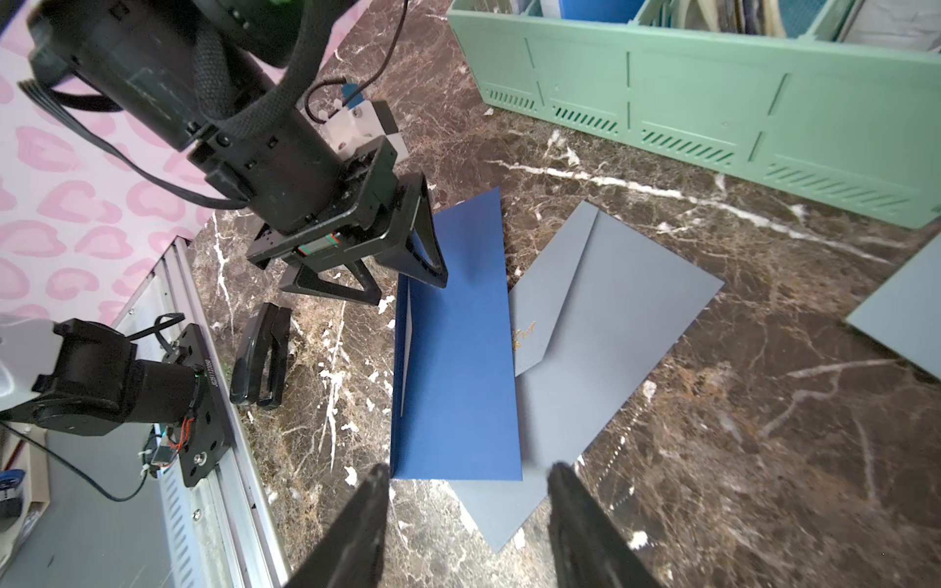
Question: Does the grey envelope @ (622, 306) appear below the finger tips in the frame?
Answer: no

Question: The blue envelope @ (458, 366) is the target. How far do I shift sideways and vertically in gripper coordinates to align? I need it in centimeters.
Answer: left 0.8 cm / down 7.7 cm

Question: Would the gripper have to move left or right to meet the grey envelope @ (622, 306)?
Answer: right

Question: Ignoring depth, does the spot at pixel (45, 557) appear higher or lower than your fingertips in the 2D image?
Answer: lower

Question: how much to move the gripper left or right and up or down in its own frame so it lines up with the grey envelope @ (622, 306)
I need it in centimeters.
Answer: right 10.6 cm / down 2.0 cm

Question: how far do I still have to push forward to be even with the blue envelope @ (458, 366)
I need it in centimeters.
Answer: 14.9 cm

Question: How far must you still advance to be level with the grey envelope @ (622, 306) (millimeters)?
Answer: 140 mm

